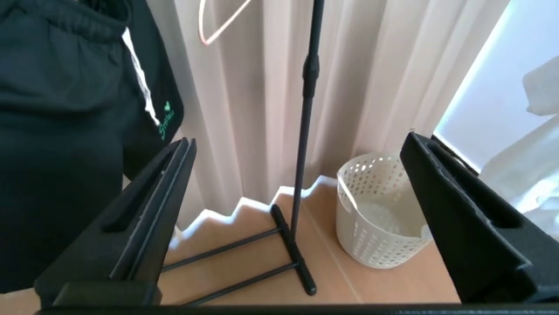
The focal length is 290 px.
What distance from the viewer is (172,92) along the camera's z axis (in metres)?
0.725

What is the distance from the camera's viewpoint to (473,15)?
0.987 meters

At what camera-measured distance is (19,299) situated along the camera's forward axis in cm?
105.4

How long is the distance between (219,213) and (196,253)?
190 mm

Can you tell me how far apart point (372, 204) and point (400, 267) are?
0.284m

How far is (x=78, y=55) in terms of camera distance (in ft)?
1.263

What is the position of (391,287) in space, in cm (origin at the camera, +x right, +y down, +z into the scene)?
(43.9, 49.3, 107.4)

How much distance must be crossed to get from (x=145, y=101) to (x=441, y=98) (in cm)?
123.7

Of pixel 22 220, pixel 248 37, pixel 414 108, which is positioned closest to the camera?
pixel 22 220

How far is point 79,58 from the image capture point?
38.9 centimetres

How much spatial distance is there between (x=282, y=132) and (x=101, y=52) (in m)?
0.748

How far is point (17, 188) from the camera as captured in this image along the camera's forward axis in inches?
14.01

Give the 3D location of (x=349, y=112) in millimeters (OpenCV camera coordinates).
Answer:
(293, -179, 1133)

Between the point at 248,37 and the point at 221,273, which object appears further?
the point at 221,273

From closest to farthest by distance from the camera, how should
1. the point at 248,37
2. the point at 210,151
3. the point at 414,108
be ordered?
the point at 248,37 → the point at 210,151 → the point at 414,108

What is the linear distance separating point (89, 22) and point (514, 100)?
1.446 meters

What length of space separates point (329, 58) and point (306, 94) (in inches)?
14.21

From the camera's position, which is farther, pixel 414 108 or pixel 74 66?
pixel 414 108

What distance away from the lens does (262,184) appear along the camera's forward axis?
47.93 inches

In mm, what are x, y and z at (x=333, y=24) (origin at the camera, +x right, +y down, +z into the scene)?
(166, -384, 824)

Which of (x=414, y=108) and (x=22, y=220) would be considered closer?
(x=22, y=220)

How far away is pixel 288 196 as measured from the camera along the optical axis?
137.1 centimetres

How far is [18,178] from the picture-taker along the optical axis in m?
0.351
